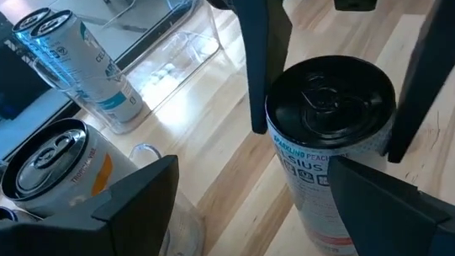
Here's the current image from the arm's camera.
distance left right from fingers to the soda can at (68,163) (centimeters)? From here, 9.7 centimeters left.
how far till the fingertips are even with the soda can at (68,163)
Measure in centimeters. The soda can at (68,163) is 3.0 centimeters ahead.
